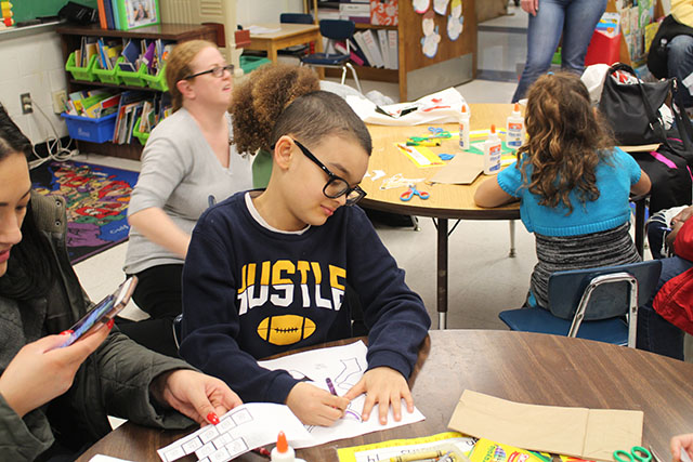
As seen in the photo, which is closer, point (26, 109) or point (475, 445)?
point (475, 445)

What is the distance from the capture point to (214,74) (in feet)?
8.22

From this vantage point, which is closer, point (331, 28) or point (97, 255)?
point (97, 255)

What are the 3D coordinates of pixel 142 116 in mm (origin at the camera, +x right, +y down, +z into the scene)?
(-1402, -789, 4965)

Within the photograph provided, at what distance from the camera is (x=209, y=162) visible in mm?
2469

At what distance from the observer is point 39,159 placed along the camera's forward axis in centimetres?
519

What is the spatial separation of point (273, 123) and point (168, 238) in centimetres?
49

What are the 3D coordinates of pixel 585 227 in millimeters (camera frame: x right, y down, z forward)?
(710, -10, 2148)

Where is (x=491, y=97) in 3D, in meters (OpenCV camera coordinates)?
(1.24, -1.14, 6.20)

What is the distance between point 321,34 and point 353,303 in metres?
4.46

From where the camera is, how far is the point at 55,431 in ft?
4.59

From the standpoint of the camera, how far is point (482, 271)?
3.48 meters

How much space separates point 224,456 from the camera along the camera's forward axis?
3.58 ft

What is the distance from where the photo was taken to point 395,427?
1.18m

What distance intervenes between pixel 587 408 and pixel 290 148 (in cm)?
72

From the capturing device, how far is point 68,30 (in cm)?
500

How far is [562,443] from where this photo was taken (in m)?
1.11

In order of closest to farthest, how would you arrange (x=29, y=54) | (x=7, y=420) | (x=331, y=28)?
(x=7, y=420)
(x=29, y=54)
(x=331, y=28)

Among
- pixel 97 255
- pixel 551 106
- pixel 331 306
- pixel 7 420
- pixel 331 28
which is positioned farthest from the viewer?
pixel 331 28

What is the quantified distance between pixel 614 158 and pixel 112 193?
10.8 ft

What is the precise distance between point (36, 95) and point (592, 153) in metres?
4.27

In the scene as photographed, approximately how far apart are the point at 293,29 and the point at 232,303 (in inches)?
200

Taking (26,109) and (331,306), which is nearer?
(331,306)
